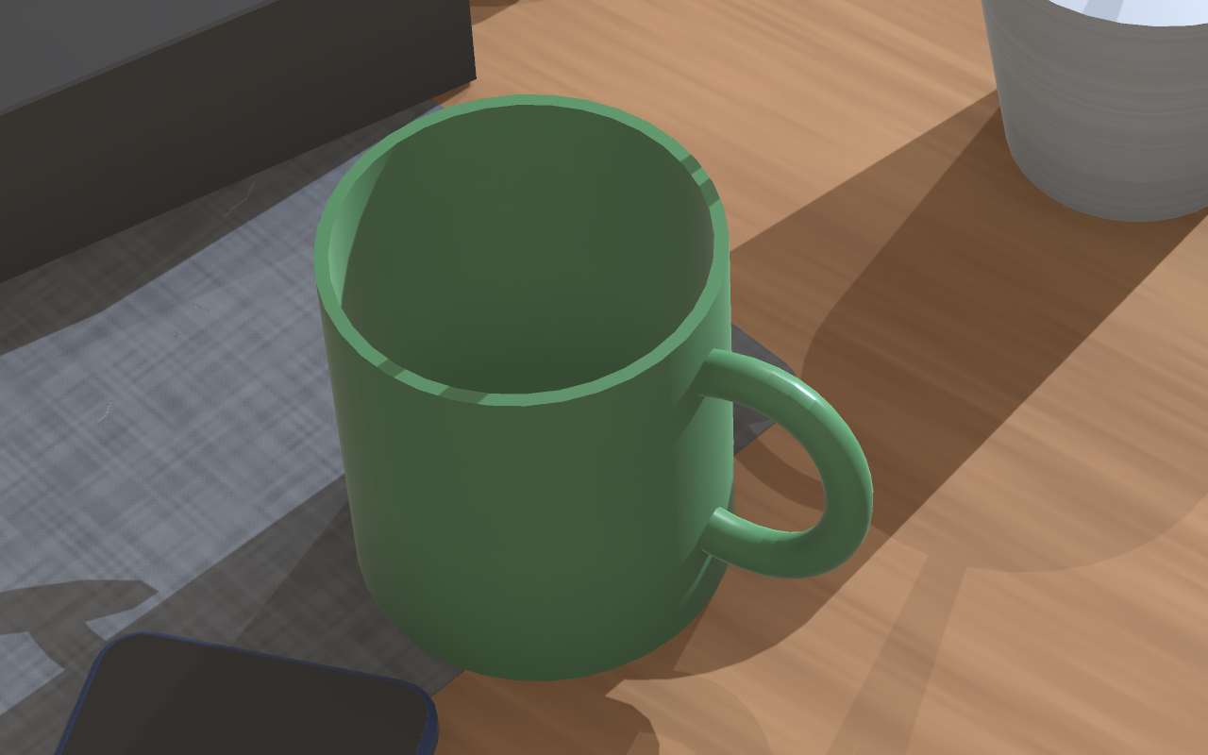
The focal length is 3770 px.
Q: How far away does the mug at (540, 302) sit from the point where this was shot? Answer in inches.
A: 32.8 inches.
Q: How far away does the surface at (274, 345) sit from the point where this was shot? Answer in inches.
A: 34.1 inches.
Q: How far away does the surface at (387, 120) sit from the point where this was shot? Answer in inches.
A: 35.9 inches.
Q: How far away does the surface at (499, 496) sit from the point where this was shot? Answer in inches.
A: 29.7 inches.
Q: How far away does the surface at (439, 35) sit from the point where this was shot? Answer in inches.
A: 35.4 inches.
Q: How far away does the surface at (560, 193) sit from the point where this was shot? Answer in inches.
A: 31.7 inches.
